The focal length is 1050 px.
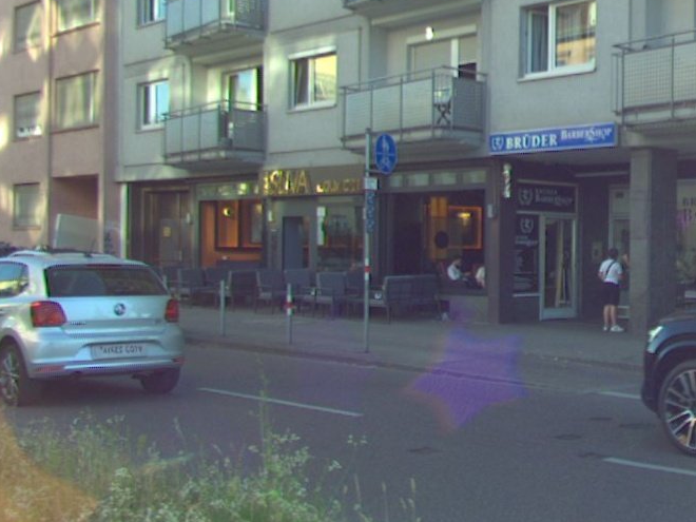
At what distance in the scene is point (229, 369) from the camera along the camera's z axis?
14814mm

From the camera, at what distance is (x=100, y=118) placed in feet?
105

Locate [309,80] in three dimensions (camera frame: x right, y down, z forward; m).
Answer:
(-0.78, -3.95, 24.47)

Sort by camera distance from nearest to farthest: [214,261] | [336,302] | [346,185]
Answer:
[336,302], [346,185], [214,261]

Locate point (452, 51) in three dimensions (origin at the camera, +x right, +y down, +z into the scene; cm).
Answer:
(214, -412, 2131)

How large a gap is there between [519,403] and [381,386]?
7.20 feet

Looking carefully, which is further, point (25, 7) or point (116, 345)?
point (25, 7)

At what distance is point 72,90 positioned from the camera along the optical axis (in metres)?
34.0

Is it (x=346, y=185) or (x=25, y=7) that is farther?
(x=25, y=7)

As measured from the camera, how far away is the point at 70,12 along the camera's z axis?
3410cm

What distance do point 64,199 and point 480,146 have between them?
18957 mm

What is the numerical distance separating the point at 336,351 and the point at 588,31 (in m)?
6.97

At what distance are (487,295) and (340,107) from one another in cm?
577

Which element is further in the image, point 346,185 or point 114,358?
point 346,185

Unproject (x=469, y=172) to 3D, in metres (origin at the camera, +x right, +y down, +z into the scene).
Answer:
(2.36, -1.68, 20.39)

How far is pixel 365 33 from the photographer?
890 inches

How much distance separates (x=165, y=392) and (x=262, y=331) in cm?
863

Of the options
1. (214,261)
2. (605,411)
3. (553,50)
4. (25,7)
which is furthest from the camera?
(25,7)

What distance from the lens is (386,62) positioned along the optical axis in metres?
22.8

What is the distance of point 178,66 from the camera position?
95.1ft

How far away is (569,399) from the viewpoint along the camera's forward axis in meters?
11.2

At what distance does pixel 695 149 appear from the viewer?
1688 cm

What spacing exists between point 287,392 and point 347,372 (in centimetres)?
249
